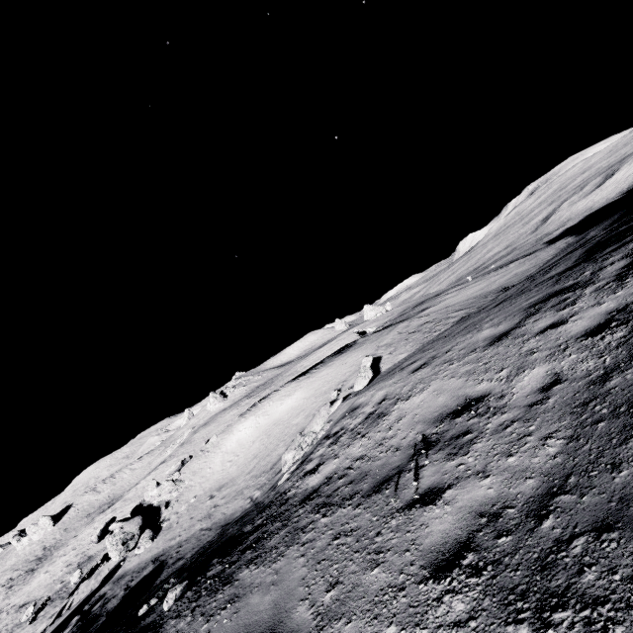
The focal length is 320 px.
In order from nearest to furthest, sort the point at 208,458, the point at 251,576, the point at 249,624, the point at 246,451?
1. the point at 249,624
2. the point at 251,576
3. the point at 246,451
4. the point at 208,458

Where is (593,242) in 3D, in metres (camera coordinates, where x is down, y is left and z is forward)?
(-2.31, -8.71, 9.94)

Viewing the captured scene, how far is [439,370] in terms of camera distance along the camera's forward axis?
286 inches

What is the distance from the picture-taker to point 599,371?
12.7 ft

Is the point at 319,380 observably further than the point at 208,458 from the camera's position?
No

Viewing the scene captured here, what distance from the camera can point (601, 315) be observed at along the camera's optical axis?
5.10m

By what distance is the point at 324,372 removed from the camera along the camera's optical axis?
17.9 metres

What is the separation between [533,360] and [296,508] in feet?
16.7

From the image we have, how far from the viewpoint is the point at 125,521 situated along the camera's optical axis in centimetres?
1491

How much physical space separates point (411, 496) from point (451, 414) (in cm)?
178

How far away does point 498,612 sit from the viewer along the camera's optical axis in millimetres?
2121

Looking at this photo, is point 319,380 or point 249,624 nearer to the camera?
point 249,624

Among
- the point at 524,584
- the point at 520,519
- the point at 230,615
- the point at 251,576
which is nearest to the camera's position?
the point at 524,584

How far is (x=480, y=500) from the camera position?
3.22 metres

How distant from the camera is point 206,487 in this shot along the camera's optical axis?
16.0 metres

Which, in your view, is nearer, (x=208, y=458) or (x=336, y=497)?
(x=336, y=497)

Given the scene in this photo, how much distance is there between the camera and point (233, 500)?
12078mm

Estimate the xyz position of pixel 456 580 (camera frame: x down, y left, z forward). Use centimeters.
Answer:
(216, -115, 259)

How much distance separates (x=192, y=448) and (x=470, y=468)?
132ft

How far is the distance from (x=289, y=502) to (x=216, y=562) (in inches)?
69.3

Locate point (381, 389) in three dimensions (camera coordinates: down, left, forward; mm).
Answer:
(1994, -1777, 8680)

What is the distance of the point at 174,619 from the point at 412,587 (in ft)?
15.5

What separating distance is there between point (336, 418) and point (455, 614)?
7.47 meters
